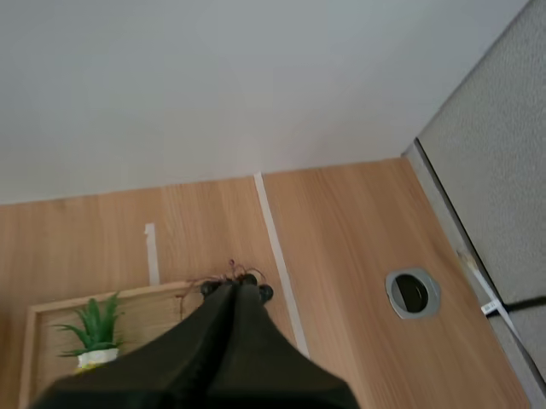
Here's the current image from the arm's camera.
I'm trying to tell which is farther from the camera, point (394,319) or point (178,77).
point (394,319)
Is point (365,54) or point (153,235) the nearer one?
point (365,54)
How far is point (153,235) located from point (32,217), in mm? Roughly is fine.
158
